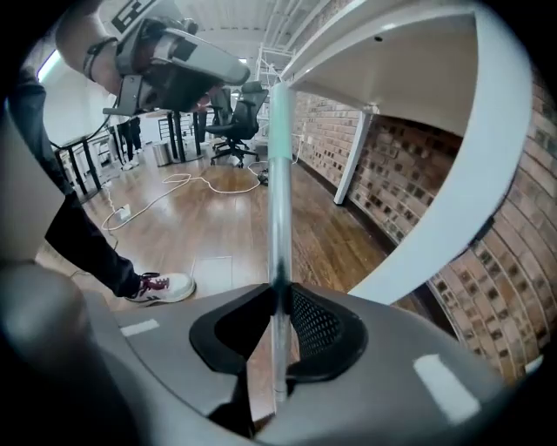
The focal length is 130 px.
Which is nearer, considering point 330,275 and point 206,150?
point 330,275

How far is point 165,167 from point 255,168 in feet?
4.07

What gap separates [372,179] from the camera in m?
0.73

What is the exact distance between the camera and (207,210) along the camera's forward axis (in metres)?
0.78

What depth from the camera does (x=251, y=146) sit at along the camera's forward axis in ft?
7.57

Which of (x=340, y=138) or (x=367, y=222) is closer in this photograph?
(x=367, y=222)

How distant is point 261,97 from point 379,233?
196.2 centimetres

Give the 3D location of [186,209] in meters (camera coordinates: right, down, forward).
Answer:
(-0.613, -0.067, 0.754)

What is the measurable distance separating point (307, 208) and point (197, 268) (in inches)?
29.85

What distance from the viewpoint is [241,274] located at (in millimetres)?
491

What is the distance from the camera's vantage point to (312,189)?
3.885 feet

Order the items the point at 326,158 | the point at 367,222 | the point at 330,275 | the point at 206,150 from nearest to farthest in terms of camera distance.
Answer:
the point at 330,275 → the point at 367,222 → the point at 326,158 → the point at 206,150

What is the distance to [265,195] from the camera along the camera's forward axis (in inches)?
39.43

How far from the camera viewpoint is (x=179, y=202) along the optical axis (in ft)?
2.65

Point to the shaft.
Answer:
(278, 192)

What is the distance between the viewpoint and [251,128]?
55.32 inches

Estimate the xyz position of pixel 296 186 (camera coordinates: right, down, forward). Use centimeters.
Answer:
(15.0, -30.6, 119.3)

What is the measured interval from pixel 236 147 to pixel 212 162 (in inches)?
15.77
